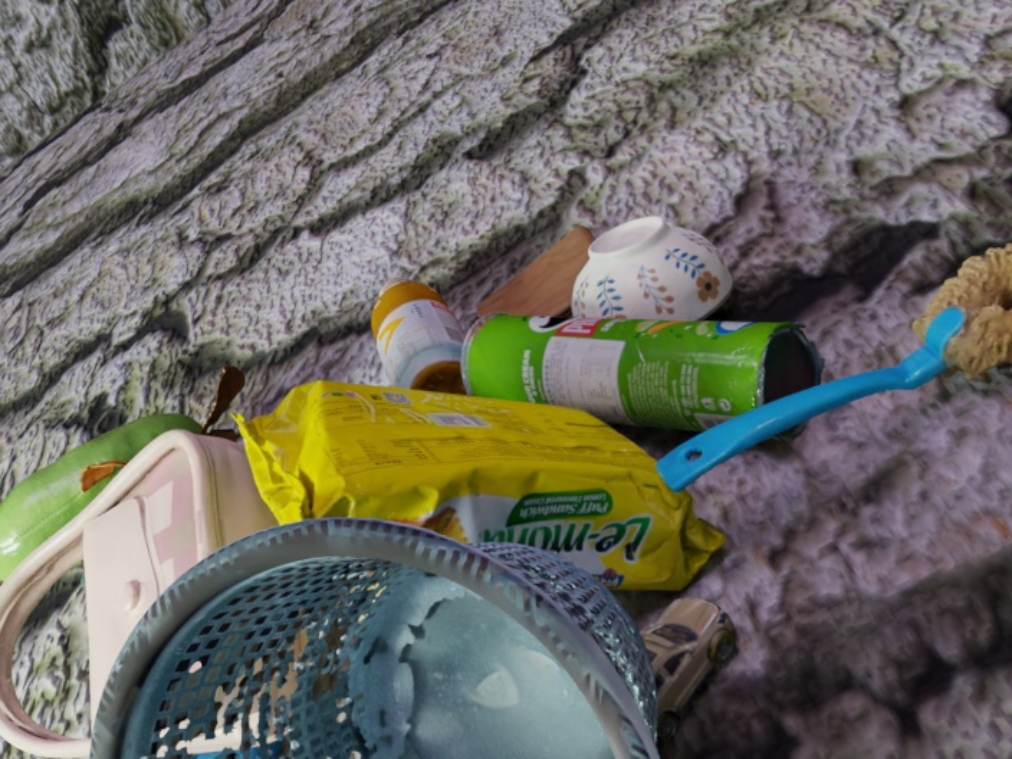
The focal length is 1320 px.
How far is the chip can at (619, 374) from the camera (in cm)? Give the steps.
Edges: (461, 370), (820, 379)
Actual span across the line of sight ≈ 22.7 cm
Span in the image = √((820 − 461)² + (379 − 370)²) = 359 px
Distance = focal length × actual span ÷ span in the image = 1320 × 22.7 ÷ 359 = 83.5 cm
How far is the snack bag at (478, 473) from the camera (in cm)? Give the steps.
Edges: (241, 439), (725, 535)
Actual span across the line of sight ≈ 27.7 cm
Span in the image = √((725 − 241)² + (535 − 439)²) = 493 px
Distance = focal length × actual span ÷ span in the image = 1320 × 27.7 ÷ 493 = 74.2 cm
